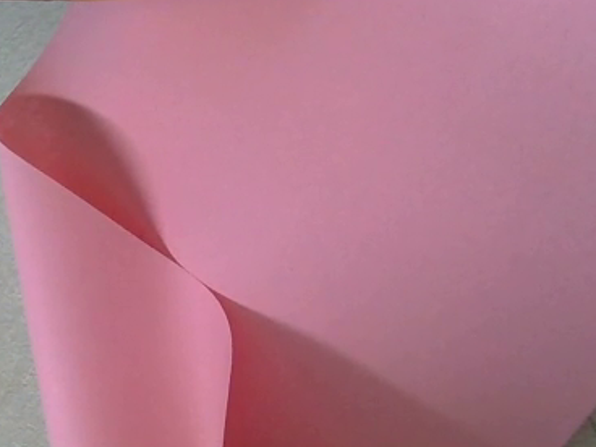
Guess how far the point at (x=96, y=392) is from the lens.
10.3 cm

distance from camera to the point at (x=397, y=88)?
8.2 cm

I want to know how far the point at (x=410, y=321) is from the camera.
8.0 cm

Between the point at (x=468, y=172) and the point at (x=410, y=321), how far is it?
1.9 cm

